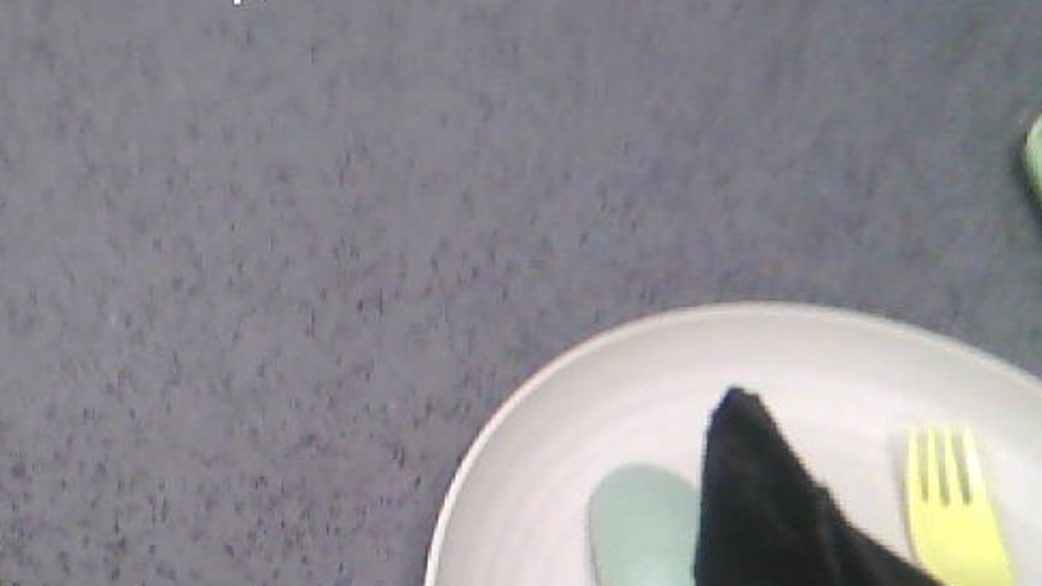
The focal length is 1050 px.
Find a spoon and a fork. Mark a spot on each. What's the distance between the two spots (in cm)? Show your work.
Spoon: pixel (643, 557), depth: about 29.8 cm
Fork: pixel (952, 516), depth: about 32.0 cm
Offset in the image plane: about 9.9 cm
Depth offset = 32.0 - 29.8 = 2.2 cm
Straight-line distance = sqrt(offset in the image plane^2 + depth offset^2) = sqrt(9.9^2 + 2.2^2) = 10.1 cm
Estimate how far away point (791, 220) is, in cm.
40.8
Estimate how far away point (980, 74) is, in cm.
47.2
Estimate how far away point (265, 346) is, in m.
0.361
